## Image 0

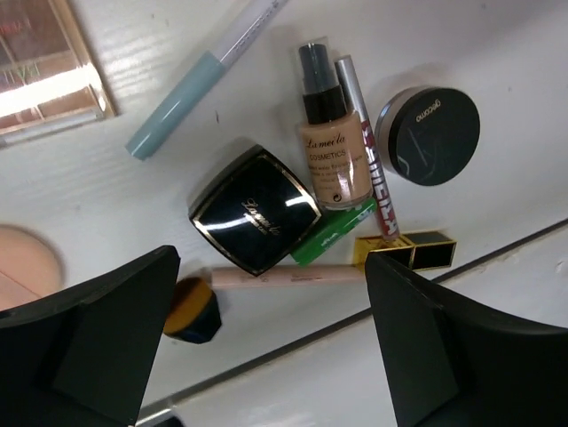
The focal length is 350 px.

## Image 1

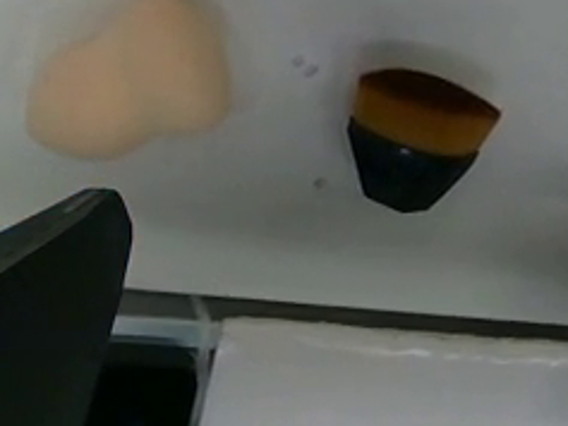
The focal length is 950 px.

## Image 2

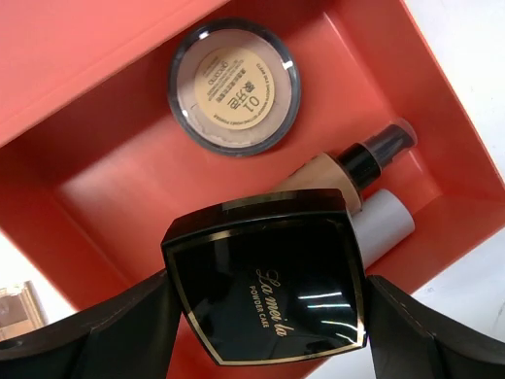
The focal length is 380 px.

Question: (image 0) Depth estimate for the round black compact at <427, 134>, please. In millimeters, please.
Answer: 215

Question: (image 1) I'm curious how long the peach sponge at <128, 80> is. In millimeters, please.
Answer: 54

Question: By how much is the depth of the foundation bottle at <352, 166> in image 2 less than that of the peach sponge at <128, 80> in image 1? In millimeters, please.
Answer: 46

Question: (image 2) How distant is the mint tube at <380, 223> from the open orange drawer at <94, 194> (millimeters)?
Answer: 148

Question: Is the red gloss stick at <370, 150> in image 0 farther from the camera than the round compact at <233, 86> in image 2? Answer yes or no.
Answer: Yes.

